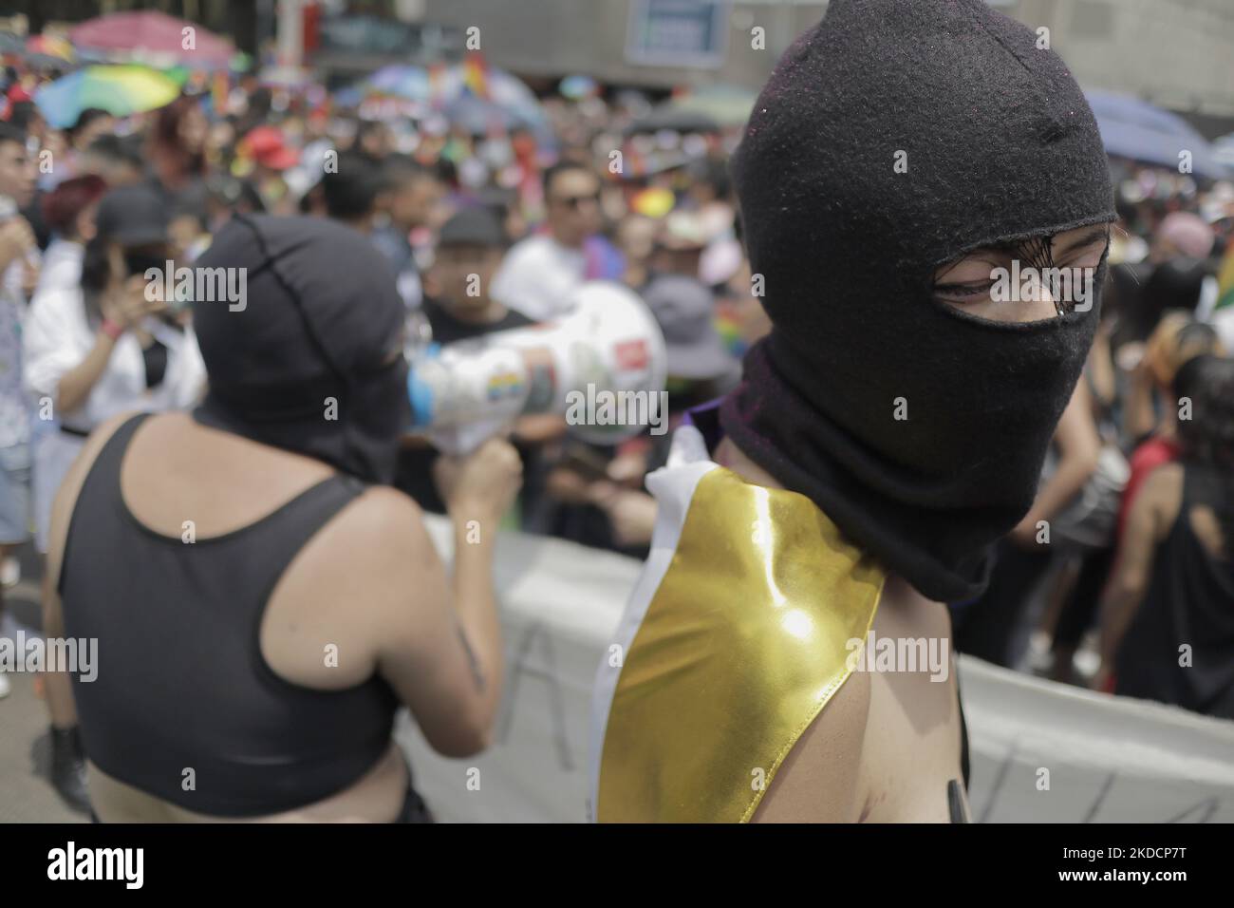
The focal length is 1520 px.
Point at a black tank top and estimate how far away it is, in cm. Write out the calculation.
Pixel: (208, 656)
Edges: (89, 475), (304, 804)
Span in pixels = √((304 - 89)² + (804 - 475)²) = 393 px
Physical span ≈ 50.6 cm
Distance = focal length × physical span / span in pixels = 1520 × 50.6 / 393 = 195.7 cm
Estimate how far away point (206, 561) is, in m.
1.93
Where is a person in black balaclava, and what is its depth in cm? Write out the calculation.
Pixel: (276, 556)
Edges: (252, 818), (307, 220)
Span in pixels = √((307 - 252)² + (818 - 220)²) = 601 px
Physical span ≈ 78.1 cm
Distance = focal length × physical span / span in pixels = 1520 × 78.1 / 601 = 197.5 cm
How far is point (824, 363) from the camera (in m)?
1.65
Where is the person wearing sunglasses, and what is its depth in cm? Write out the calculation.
Pixel: (558, 247)
Edges: (527, 316), (593, 172)
Span in pixels = √((593 - 527)² + (316 - 172)²) = 158 px
Physical span ≈ 45.1 cm
Distance = focal length × physical span / span in pixels = 1520 × 45.1 / 158 = 433.9 cm
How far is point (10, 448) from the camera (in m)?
3.29
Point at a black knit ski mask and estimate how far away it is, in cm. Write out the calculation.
Pixel: (307, 344)
Edges: (254, 217), (365, 480)
Span in pixels = √((365 - 254)² + (480 - 217)²) = 285 px
Physical span ≈ 37.5 cm
Distance = focal length × physical span / span in pixels = 1520 × 37.5 / 285 = 200.0 cm
